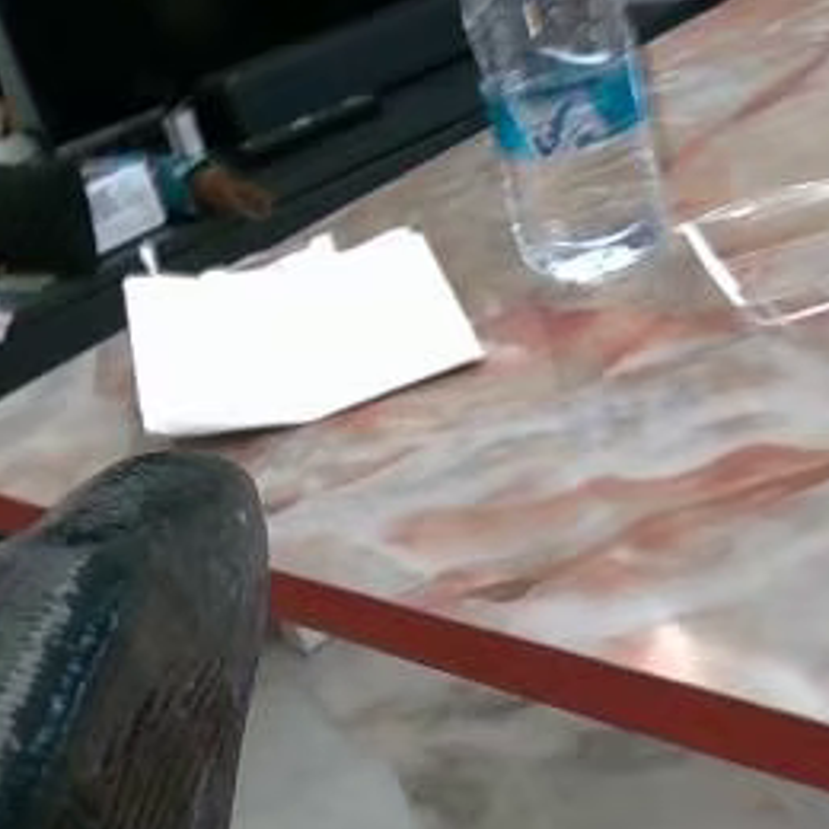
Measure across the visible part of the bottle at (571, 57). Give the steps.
Actual span: about 5.3 cm
Edges: (481, 74), (635, 46)
Apparent span = sqrt((635 - 481)^2 + (74 - 46)^2) = 157 px
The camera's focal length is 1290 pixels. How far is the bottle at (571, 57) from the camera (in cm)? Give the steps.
Distance from the camera = focal length * actual span / apparent span = 1290 * 5.3 / 157 = 43.5 cm
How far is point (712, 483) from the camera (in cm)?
33.6
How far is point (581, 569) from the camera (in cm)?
31.7
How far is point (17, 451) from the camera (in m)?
0.470
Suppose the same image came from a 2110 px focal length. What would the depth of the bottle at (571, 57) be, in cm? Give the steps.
Distance from the camera = focal length * actual span / apparent span = 2110 * 5.3 / 157 = 71.2 cm
